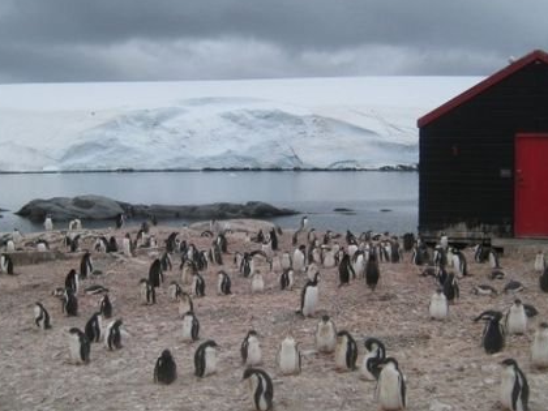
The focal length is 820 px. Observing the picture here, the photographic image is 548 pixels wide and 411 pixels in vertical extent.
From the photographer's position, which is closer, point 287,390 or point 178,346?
point 287,390

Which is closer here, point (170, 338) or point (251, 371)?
point (251, 371)

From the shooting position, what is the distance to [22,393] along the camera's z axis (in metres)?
6.72

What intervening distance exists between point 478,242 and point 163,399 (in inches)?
348

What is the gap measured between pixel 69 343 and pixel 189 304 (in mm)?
1678

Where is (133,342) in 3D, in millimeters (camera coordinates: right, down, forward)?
(-1422, 1388, 8282)

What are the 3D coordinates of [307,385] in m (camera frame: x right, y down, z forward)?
(0.26, 1.41, 6.47)

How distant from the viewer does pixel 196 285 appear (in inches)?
418

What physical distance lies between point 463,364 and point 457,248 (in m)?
7.40

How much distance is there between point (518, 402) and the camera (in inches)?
214

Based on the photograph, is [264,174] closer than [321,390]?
No

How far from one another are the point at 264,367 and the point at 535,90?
830 centimetres

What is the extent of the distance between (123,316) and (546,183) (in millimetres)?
7600

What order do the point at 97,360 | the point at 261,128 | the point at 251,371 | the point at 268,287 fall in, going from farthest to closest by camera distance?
1. the point at 261,128
2. the point at 268,287
3. the point at 97,360
4. the point at 251,371

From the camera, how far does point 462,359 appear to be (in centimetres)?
705

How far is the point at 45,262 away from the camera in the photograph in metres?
14.1

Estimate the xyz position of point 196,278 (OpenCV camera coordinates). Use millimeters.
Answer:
(-1011, 950, 10643)

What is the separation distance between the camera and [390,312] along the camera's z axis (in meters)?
9.20

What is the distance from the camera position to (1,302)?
35.6 feet

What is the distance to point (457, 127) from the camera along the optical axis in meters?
13.8

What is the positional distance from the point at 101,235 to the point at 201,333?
10028 millimetres

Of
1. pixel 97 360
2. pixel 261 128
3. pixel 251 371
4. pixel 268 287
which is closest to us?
pixel 251 371

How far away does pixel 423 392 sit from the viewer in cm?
611
